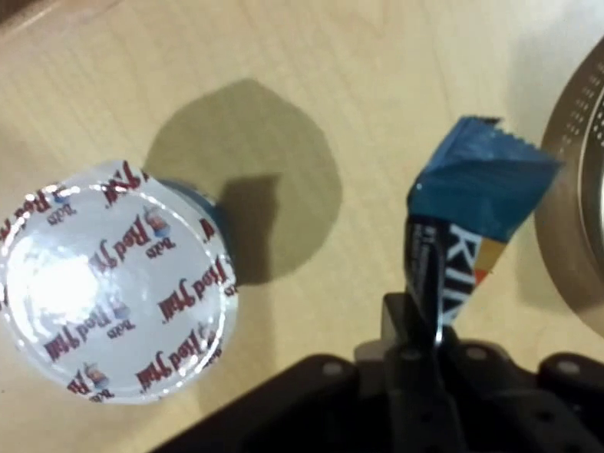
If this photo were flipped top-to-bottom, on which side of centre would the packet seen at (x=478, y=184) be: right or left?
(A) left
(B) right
B
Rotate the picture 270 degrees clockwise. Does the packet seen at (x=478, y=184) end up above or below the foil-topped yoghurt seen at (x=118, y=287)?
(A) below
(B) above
B
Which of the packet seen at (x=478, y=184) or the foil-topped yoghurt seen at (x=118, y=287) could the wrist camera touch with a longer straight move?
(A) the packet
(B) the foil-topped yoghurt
B
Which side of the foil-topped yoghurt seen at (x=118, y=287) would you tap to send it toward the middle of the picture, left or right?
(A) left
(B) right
A
